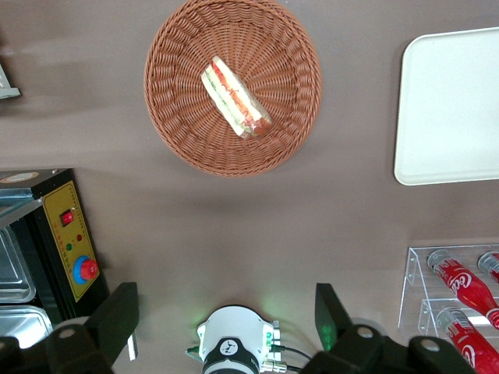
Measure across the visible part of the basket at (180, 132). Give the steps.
True span: about 29.2 cm
Edge pixels: (144, 88), (321, 88)
Span in the image = 321 - 144 = 177 px
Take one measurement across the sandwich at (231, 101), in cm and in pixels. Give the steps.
True span: about 5.3 cm
Edge pixels: (220, 111), (247, 89)
Span in the image = sqrt((247 - 220)^2 + (111 - 89)^2) = 35 px
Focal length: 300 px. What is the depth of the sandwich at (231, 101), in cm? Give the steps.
Depth = focal length * true span / span in the image = 300 * 5.3 / 35 = 45.4 cm
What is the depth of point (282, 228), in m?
0.648
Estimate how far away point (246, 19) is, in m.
0.488
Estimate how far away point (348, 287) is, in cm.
69.7
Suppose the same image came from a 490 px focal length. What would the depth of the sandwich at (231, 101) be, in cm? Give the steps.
Depth = focal length * true span / span in the image = 490 * 5.3 / 35 = 74.2 cm
